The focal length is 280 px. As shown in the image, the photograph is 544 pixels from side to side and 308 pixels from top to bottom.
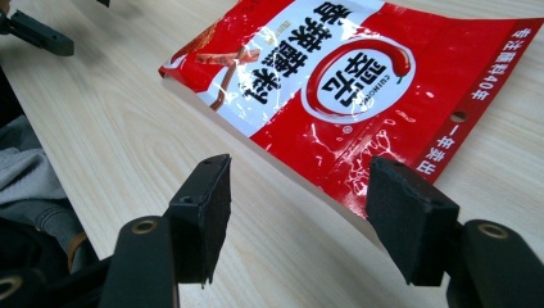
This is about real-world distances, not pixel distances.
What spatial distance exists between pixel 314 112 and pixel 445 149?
0.076m

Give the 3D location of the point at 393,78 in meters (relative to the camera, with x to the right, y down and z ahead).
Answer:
(0.078, -0.048, 0.179)

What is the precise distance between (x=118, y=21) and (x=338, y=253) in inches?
13.20

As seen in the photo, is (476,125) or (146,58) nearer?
(476,125)

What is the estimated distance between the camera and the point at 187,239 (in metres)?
0.071

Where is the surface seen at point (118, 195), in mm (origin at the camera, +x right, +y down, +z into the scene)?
(-106, 29, 192)

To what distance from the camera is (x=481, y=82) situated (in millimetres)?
158

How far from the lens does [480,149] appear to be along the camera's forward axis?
151mm

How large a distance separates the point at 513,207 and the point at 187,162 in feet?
0.608

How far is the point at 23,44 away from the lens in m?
0.338

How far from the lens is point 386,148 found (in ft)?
0.508

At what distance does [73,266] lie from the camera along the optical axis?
0.863 feet

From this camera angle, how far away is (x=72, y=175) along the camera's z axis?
0.696 feet

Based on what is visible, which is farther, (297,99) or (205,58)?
(205,58)

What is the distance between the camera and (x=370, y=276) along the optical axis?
0.438 feet

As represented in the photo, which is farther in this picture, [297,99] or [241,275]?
[297,99]

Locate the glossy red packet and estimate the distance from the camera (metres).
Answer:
[359, 82], 0.182 metres

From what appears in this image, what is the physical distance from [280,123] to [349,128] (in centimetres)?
4.4
